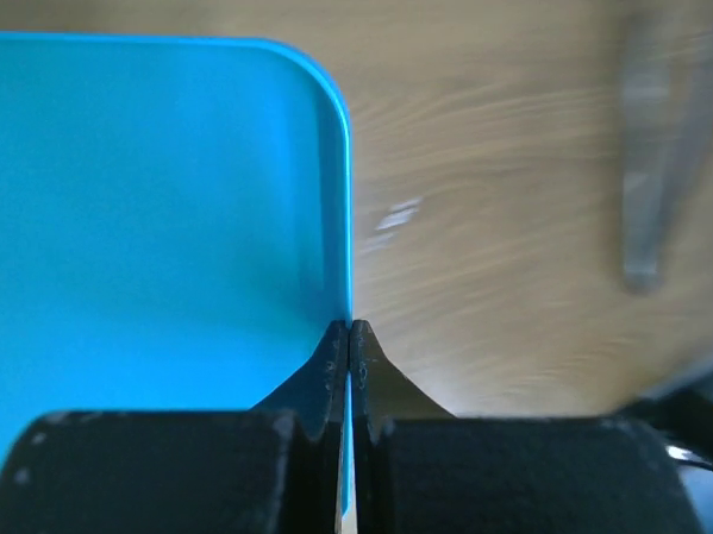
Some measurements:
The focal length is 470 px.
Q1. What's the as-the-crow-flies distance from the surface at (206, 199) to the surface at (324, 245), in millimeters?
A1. Approximately 35 millimeters.

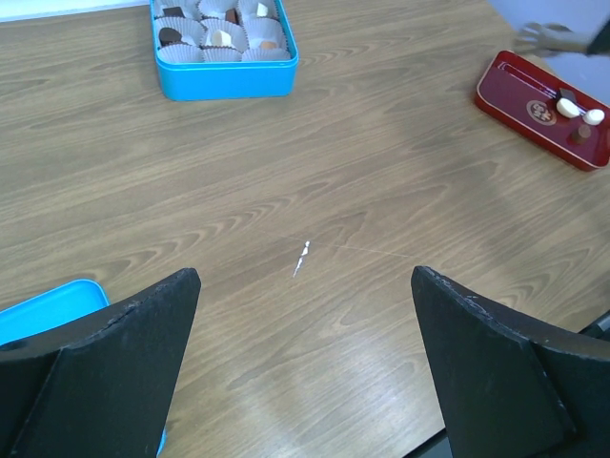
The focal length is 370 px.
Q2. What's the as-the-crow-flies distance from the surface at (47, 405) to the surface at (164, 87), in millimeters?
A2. Approximately 500 millimeters.

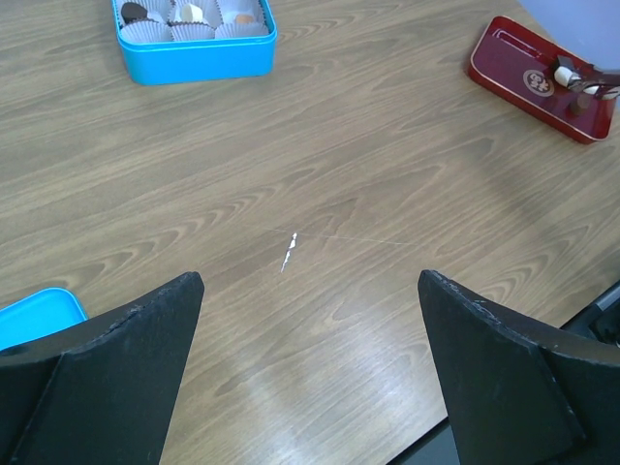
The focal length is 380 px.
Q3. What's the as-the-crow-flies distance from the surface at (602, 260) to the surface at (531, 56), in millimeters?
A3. Approximately 365 millimeters.

